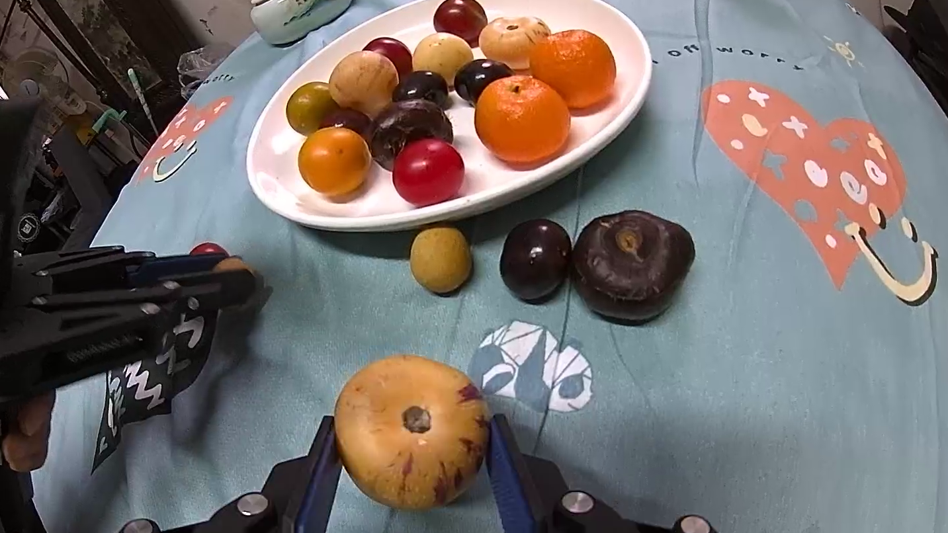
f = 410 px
**Question:** Would you mind estimating how wide the speckled yellow fruit near (x=409, y=418) is? No need to be exact. Don't use digits.
**Answer:** Four centimetres.

